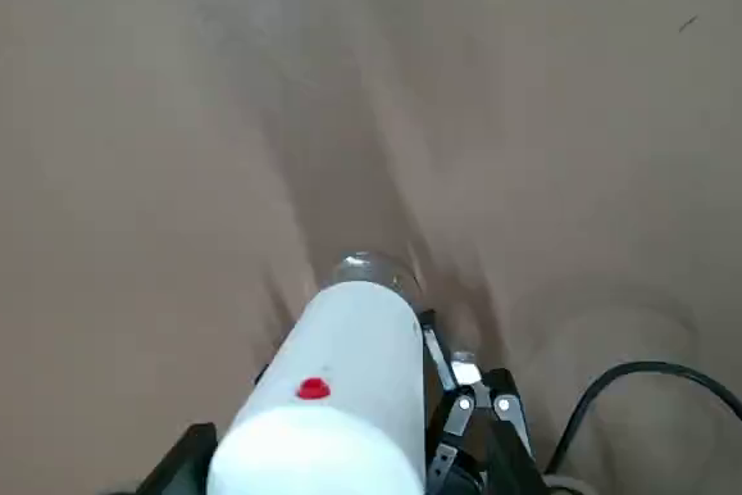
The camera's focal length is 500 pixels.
Q1. Where do I need to move, side to side and up and down, to be pointing at the white lid at 344,418? Don't use digits.
A1. left zero centimetres, up two centimetres

